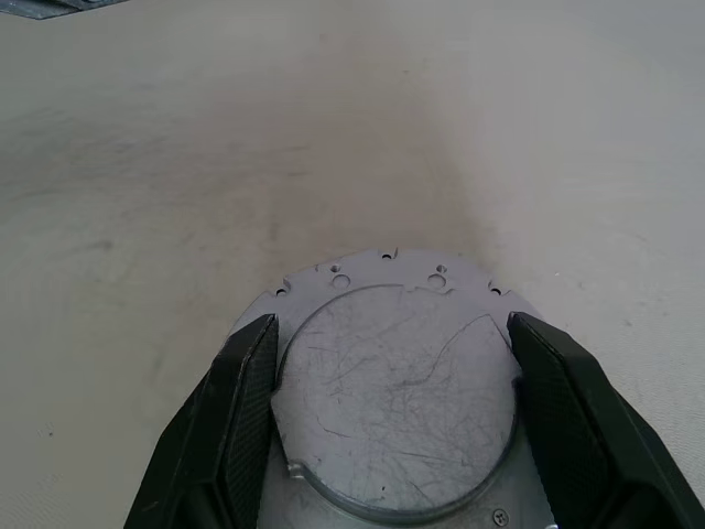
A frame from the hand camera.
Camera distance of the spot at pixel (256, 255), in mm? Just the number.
171
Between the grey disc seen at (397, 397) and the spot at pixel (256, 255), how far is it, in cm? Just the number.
9.8
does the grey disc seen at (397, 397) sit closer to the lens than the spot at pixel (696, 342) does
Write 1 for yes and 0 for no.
1
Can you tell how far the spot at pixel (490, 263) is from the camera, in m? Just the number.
0.164
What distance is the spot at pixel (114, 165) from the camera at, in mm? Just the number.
219
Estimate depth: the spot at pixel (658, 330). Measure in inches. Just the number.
5.5
